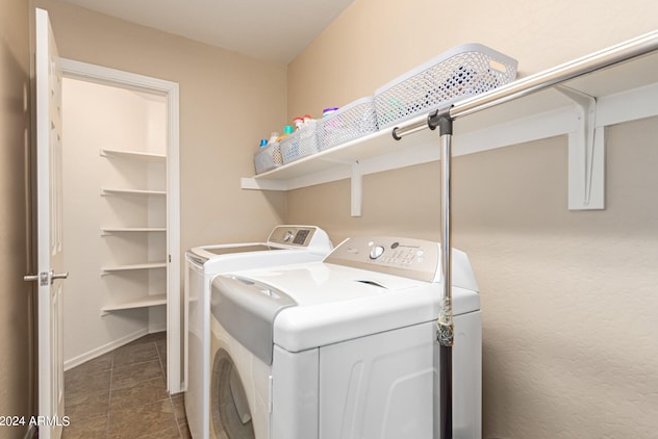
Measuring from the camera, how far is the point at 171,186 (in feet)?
7.11

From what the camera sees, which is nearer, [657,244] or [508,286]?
[657,244]

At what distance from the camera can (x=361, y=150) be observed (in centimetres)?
147

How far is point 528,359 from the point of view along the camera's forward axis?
3.37 ft

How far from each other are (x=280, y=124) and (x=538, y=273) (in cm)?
213

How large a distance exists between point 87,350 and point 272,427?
279cm

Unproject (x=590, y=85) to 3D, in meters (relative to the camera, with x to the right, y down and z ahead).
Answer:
(0.64, -0.33, 0.79)

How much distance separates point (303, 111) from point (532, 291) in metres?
1.89

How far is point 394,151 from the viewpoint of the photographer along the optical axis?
149 centimetres

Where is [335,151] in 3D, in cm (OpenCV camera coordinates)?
(3, -31, 146)

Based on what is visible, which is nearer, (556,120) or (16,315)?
(556,120)

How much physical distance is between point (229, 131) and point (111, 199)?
1455 millimetres

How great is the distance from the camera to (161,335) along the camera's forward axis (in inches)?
127

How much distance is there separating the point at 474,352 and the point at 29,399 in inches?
85.0

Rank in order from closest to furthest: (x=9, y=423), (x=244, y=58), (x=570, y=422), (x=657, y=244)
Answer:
1. (x=657, y=244)
2. (x=570, y=422)
3. (x=9, y=423)
4. (x=244, y=58)

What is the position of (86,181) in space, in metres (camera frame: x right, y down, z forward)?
(-2.06, -0.32, 2.77)

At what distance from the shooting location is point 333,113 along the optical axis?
1.44m

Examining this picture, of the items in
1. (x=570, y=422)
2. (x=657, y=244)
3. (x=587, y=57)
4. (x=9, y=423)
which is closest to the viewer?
(x=587, y=57)

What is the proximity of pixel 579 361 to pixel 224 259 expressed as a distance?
4.04 feet

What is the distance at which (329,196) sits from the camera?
2.05m

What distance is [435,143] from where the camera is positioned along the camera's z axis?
1.31 m

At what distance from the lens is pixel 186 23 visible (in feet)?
6.76

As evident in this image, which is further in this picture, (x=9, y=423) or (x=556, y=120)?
(x=9, y=423)
